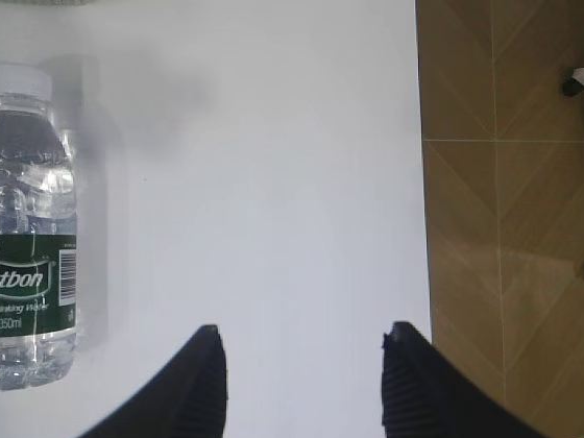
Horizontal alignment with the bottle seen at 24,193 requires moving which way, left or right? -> Left.
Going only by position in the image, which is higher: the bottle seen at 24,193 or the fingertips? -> The bottle seen at 24,193.
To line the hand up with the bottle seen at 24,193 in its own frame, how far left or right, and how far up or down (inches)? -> Left: 5.8 inches, down: 0.9 inches.
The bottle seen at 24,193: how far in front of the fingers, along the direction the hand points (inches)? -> 6.5 inches.
